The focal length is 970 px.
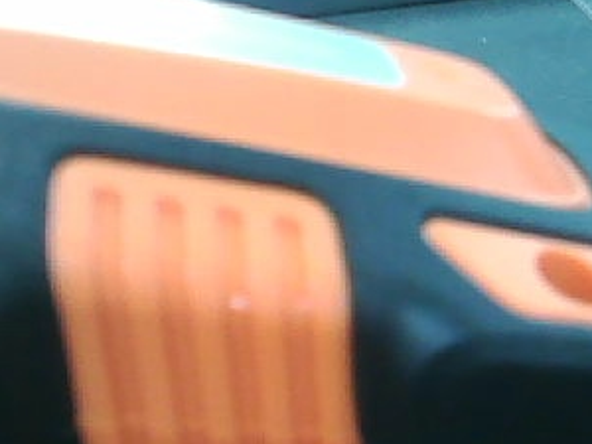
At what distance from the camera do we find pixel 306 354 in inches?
2.44

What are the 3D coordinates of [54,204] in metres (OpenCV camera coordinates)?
(-0.015, -0.001, 0.061)

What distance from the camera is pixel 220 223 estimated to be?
0.209 feet

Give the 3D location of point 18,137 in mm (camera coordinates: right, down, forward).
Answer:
(-18, -5, 64)

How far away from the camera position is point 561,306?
0.207 feet

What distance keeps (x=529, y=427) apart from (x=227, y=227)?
2.3 cm

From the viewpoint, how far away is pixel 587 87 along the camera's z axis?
520mm

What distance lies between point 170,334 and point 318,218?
1.3cm

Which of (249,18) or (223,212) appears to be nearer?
(223,212)

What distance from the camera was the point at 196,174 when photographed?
0.07 m

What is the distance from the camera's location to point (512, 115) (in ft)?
0.27

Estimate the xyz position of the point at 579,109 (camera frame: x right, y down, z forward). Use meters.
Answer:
(0.143, -0.057, 0.497)

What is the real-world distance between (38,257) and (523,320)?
0.098 feet

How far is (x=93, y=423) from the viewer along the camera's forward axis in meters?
0.06

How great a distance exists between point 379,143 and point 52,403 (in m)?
0.03

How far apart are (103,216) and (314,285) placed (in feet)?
0.05

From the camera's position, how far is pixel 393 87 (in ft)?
0.26

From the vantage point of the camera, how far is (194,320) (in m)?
0.06

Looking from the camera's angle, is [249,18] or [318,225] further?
[249,18]
